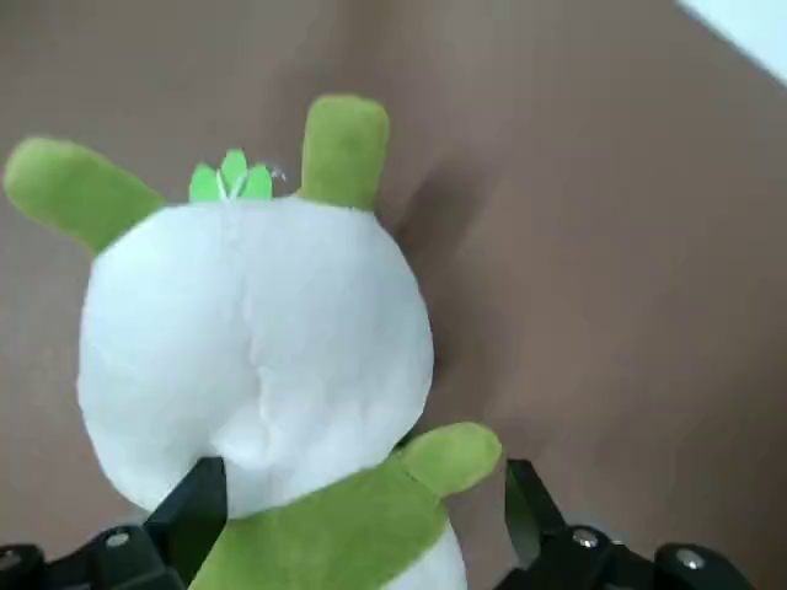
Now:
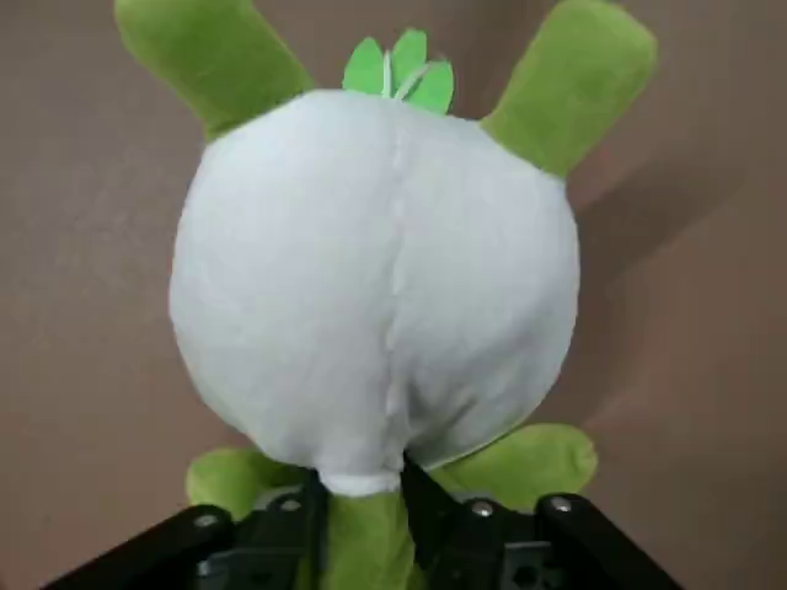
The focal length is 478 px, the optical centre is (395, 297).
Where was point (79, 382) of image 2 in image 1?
[37, 514]
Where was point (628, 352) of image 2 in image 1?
[513, 372]
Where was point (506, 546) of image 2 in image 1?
on the gripper
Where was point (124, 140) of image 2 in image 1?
[41, 284]
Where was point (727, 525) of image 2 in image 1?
[620, 494]
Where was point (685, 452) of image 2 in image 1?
[576, 444]
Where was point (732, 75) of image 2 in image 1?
[541, 135]
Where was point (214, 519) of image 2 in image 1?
on the gripper
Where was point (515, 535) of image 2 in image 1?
on the gripper
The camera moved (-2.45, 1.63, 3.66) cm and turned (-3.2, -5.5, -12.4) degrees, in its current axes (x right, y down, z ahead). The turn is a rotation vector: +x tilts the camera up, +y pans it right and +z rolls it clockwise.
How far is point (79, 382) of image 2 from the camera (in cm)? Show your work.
Match in image 1: (37, 514)
Lens distortion: small
Without the rotation = (37, 514) rotated by (3.2, 5.5, 12.4) degrees = (78, 400)
Shift in y = 400 - 382 = 18 px
Pixels from centre = 400 - 297 = 103 px
Depth = (focal length * move down - pixels from centre * move ahead) / shift = (478 * 1.63 - 103 * 3.66) / 18 = (779.14 - 376.98) / 18 = 402.16 / 18 = 22.3 cm
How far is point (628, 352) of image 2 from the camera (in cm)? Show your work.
Match in image 1: (513, 372)
Lens distortion: small
Without the rotation = (513, 372) rotated by (3.2, 5.5, 12.4) degrees = (545, 376)
Shift in x = 545 - 628 = -83 px
Pixels from centre = 545 - 395 = 150 px
Depth = (focal length * move right - pixels from centre * move ahead) / shift = (478 * (-2.45) - 150 * 3.66) / (-83) = (-1171.1 - 549) / (-83) = -1720.1 / (-83) = 20.7 cm
